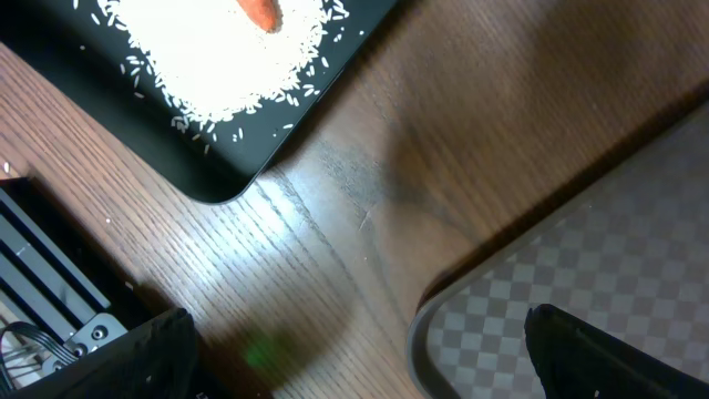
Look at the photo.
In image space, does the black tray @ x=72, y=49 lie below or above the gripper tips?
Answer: above
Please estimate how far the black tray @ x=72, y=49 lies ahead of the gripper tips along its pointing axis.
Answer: 16.5 centimetres
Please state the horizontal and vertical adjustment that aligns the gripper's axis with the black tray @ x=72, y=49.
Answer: left by 17.4 centimetres, up by 5.9 centimetres
